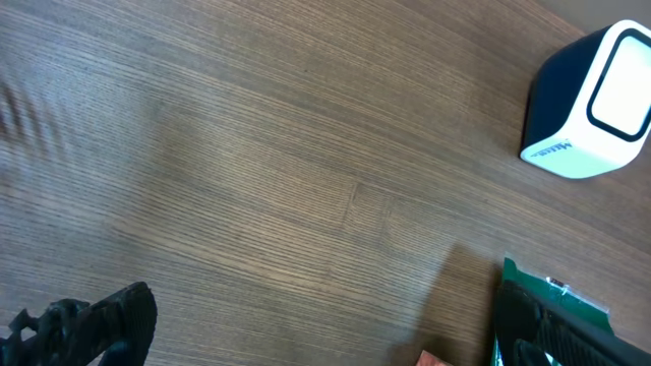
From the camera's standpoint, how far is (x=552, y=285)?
32.4cm

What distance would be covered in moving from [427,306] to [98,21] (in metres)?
0.345

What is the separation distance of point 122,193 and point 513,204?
13.57 inches

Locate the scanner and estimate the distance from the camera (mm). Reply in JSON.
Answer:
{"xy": [596, 102], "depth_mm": 282}

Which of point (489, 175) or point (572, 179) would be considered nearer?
point (489, 175)

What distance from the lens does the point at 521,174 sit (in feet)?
1.107

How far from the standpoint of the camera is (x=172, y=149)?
243 mm

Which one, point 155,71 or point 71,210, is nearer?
point 71,210

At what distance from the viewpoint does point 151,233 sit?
0.758ft

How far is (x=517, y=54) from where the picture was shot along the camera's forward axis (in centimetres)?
35.9

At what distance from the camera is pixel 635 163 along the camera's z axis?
1.283 ft

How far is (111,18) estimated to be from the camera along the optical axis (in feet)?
0.799

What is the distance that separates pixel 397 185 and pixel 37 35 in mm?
292

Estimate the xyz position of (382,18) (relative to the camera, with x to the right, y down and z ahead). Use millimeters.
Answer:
(54, -158, 314)

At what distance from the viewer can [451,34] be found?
13.22 inches

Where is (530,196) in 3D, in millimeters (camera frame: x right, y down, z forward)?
(210, 13, 337)

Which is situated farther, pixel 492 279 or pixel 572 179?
pixel 572 179

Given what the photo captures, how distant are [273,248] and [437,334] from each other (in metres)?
0.163
